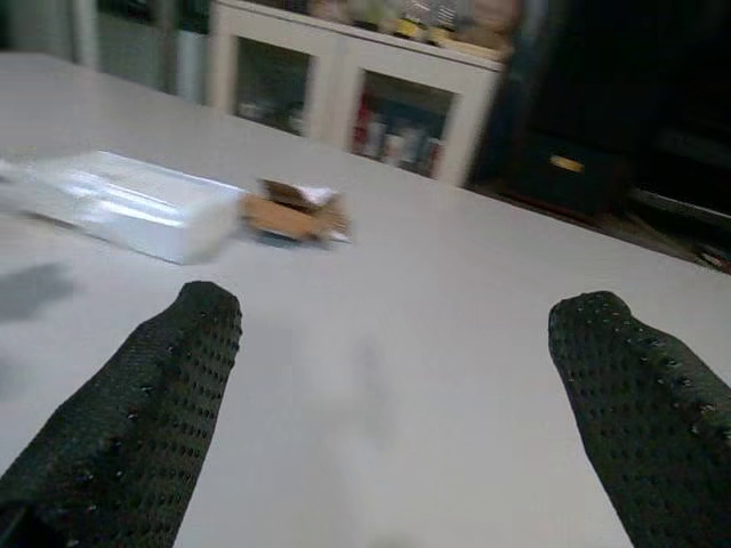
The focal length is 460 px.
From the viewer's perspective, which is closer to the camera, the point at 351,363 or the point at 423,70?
the point at 351,363

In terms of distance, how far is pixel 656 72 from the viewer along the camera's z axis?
0.85 meters

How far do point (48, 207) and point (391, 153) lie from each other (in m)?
0.88

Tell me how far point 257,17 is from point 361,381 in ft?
3.56

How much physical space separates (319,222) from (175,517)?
0.35 m

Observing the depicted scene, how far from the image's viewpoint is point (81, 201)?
33.0cm

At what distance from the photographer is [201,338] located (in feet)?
0.26

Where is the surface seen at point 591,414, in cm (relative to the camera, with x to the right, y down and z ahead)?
(4.3, 2.7, 8.7)

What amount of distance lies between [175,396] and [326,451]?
15.9cm

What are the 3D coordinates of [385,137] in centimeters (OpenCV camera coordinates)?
(5.1, -32.5, 113.3)

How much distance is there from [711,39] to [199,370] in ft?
3.68

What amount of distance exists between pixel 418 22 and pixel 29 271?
1.17 m

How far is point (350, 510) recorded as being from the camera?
0.19m

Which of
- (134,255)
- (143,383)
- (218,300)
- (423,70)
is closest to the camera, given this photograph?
(143,383)

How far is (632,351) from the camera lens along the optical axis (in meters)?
0.08

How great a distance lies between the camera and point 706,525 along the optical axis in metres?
0.06

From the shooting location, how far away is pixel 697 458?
6.2 cm

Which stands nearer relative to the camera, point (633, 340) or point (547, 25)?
point (633, 340)

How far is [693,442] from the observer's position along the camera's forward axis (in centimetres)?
6.2

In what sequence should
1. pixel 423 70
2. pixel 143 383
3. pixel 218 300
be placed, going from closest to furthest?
1. pixel 143 383
2. pixel 218 300
3. pixel 423 70

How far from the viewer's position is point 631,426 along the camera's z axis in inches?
2.96

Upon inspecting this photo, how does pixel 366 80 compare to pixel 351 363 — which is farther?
pixel 366 80

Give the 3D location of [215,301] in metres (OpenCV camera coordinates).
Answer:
(-0.028, 0.006, 0.086)
